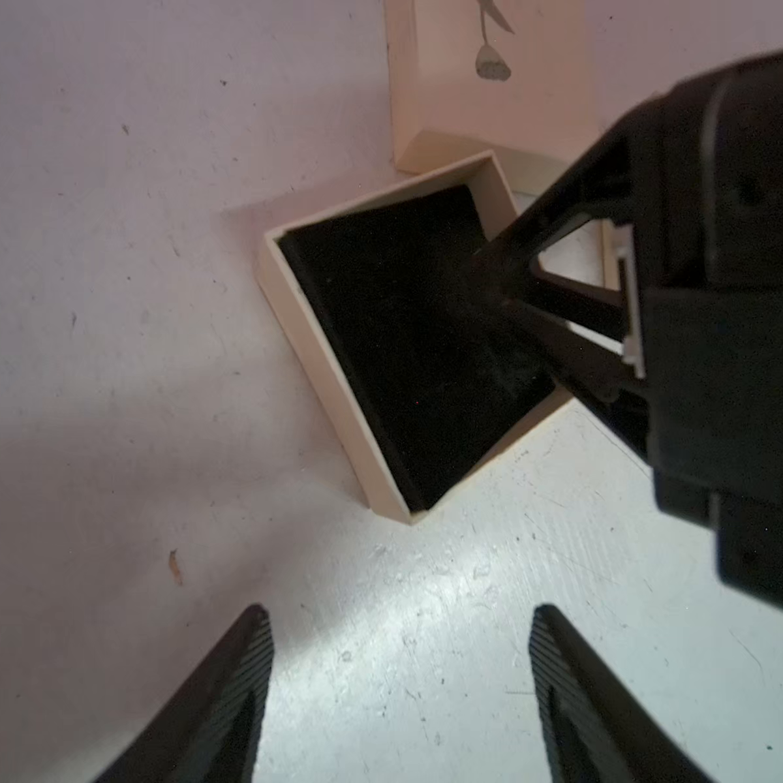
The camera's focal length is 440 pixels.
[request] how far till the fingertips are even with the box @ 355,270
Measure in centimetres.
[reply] 7.1 cm
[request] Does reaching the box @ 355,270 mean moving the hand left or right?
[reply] Left
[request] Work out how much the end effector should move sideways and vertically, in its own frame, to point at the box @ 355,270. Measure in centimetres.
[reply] 1.3 cm to the left; 5.7 cm up
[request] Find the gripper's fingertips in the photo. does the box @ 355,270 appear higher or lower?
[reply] Higher
